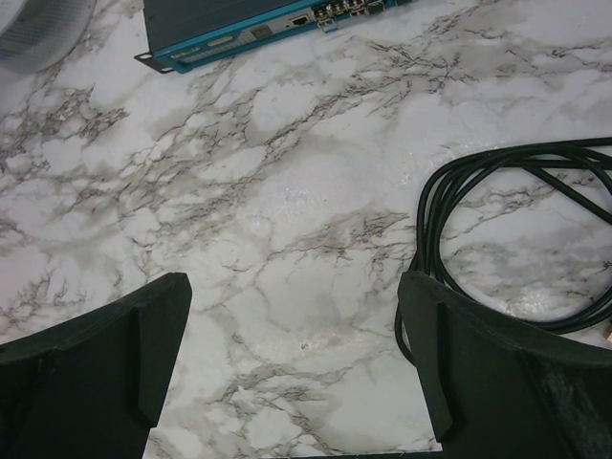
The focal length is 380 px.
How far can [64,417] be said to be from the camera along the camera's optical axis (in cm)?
7.4

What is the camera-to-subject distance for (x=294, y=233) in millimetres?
353

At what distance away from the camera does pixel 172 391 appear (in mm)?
399

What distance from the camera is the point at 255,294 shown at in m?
0.367

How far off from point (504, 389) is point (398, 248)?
260mm

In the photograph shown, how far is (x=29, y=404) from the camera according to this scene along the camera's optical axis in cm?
6.5

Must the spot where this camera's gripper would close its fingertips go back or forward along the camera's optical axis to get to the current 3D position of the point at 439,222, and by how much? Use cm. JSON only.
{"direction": "forward", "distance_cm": 15.1}

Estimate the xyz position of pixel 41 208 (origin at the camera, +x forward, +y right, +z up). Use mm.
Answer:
(437, -315, 27)

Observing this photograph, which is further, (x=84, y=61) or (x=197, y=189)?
(x=84, y=61)

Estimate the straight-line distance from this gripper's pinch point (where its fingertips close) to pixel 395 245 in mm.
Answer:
198

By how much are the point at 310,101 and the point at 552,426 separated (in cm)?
32.3

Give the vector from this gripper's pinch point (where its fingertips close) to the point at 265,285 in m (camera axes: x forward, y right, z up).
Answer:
(0.215, -0.036, -0.033)

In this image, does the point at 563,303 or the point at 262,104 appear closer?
the point at 563,303

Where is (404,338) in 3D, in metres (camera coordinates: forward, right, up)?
(0.328, 0.084, -0.093)

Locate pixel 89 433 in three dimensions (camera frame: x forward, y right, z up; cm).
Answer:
(8.2, -4.8, -4.5)

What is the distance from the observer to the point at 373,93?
1.075 feet

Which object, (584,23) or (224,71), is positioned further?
(224,71)

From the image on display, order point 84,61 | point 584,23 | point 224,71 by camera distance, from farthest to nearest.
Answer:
point 84,61
point 224,71
point 584,23

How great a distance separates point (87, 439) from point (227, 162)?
311 millimetres

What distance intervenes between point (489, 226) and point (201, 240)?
0.879ft

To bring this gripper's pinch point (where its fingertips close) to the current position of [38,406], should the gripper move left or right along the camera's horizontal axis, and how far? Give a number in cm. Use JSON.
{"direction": "left", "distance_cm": 4.3}

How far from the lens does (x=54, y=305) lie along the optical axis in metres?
0.439

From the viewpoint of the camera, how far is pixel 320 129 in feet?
1.121

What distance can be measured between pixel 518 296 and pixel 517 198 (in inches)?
3.15

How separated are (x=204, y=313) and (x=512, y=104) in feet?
1.110

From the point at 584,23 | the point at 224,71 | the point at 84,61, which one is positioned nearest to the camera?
the point at 584,23

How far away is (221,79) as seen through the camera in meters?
0.367
